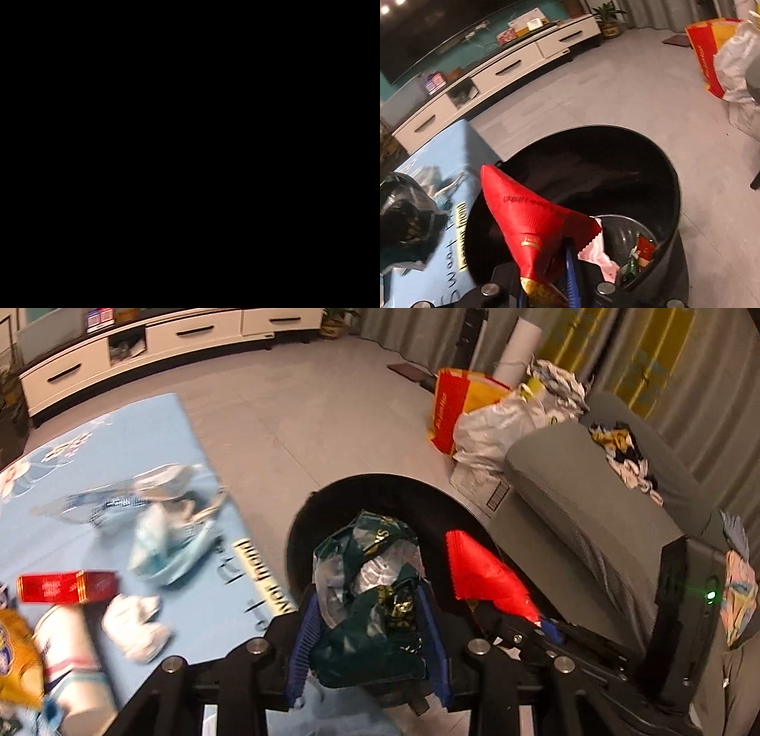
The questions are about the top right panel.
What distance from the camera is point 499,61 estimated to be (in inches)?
66.27

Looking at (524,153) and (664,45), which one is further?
(664,45)

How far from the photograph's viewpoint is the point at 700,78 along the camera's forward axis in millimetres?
1059

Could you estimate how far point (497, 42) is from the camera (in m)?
1.847

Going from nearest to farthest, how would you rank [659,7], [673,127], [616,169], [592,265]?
[592,265] → [616,169] → [673,127] → [659,7]

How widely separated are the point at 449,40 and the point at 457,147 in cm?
174.4

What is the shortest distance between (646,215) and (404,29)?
218.6cm

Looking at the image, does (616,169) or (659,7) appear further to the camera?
(659,7)

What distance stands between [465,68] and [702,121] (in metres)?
1.805

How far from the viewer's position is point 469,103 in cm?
173.1

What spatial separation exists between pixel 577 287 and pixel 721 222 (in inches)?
24.14

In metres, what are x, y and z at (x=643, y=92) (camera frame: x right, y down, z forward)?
(0.387, -0.330, 1.128)

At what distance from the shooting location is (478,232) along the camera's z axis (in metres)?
0.226

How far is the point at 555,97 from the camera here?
57.67 inches

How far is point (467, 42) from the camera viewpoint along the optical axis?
5.674 ft

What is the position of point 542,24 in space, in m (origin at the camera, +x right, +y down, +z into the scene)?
(-0.213, -1.180, 1.824)

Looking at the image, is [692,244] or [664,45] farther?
[664,45]

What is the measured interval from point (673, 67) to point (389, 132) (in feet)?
7.395

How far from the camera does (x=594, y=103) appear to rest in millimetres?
1223

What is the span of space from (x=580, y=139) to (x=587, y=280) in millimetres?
220

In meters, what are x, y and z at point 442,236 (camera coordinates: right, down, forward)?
(-0.158, 0.099, 0.240)

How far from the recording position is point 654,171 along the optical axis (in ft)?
0.762

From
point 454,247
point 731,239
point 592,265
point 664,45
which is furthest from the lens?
point 664,45
